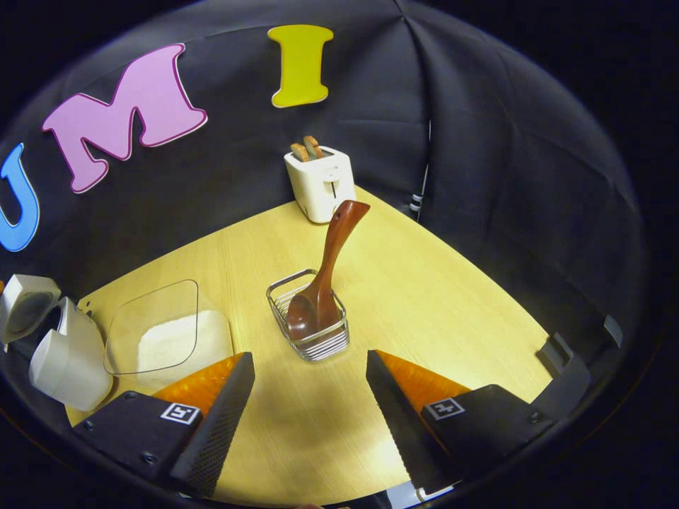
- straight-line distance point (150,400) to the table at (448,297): 38 cm
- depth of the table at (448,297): 33 cm
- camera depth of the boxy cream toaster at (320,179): 45 cm
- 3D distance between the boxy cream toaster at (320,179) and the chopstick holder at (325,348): 36 cm
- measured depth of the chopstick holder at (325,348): 25 cm
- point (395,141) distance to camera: 59 cm
